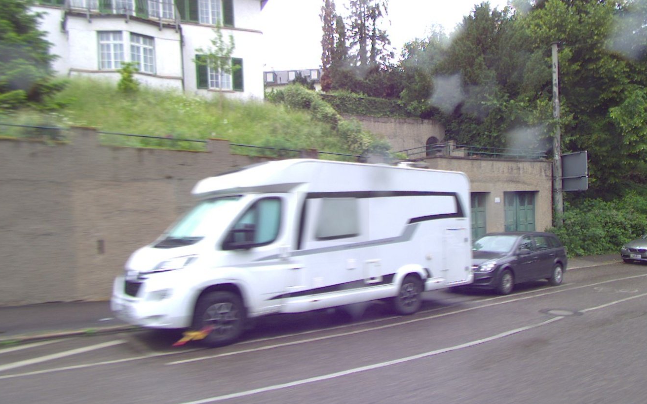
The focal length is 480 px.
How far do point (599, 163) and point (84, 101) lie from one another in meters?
24.2

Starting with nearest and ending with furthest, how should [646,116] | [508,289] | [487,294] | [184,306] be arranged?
[184,306] < [487,294] < [508,289] < [646,116]

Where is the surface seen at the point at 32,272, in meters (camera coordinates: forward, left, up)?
(9.54, 5.61, -1.33)

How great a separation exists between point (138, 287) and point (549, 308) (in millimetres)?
7287

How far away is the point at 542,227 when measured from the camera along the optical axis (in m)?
21.1

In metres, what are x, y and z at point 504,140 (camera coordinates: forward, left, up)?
(23.62, -9.06, 2.93)

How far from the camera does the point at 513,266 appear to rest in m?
11.6

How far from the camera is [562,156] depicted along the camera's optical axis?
21511mm

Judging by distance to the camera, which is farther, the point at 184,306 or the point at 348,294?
the point at 348,294

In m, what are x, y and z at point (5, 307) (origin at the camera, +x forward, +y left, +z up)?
(9.16, 5.90, -1.89)

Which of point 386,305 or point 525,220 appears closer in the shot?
point 386,305

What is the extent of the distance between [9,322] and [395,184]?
22.4ft

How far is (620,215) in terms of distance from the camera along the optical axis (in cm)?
2237

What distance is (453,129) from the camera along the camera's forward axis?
2703cm

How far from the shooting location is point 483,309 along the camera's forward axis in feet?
29.7

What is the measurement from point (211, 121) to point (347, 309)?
11213mm

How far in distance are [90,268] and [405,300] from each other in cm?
641

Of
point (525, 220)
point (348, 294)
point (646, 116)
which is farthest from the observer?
point (646, 116)

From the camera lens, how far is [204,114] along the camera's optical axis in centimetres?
1684

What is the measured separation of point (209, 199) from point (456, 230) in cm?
502

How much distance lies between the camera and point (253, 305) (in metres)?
6.84

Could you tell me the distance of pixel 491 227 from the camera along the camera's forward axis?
19.5 metres

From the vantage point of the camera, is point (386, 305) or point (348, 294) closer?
point (348, 294)
